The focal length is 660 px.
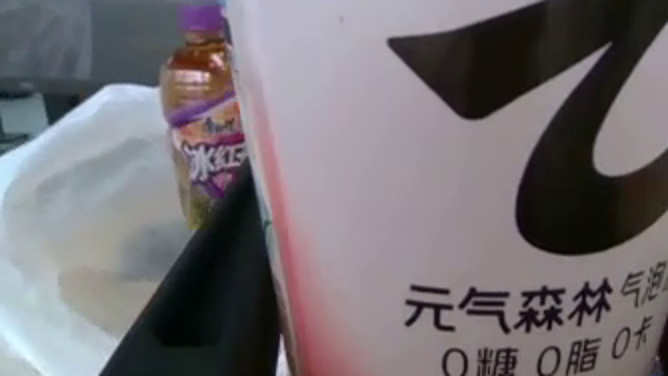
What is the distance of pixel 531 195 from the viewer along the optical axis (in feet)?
0.223

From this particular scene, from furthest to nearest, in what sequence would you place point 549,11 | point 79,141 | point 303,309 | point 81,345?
1. point 79,141
2. point 81,345
3. point 303,309
4. point 549,11

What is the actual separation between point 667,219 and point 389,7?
4.3 cm

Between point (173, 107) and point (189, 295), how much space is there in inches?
14.91

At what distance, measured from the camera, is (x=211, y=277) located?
0.316 ft

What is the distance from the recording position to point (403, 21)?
61mm

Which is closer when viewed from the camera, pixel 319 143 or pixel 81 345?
pixel 319 143

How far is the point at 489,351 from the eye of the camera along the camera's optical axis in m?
0.077

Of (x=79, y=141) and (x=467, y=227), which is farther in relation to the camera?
(x=79, y=141)

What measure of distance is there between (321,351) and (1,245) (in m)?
0.403

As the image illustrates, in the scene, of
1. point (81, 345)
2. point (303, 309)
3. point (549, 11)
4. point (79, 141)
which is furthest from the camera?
point (79, 141)

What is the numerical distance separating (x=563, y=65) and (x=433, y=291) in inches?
1.15

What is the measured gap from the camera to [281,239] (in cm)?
8.2

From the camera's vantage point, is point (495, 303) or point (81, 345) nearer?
point (495, 303)

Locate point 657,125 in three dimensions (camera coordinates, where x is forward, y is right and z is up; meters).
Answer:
(0.067, 0.035, 0.007)

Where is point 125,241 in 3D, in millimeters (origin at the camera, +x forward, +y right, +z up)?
(555, -166, -43)

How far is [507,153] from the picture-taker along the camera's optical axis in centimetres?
6.6

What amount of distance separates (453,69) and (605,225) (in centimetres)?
2.6

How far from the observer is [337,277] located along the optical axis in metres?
0.078

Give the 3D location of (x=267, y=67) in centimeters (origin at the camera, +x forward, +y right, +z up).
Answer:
(7.0, -0.7, 1.3)

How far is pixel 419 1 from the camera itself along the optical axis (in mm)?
60

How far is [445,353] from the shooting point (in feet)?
0.257
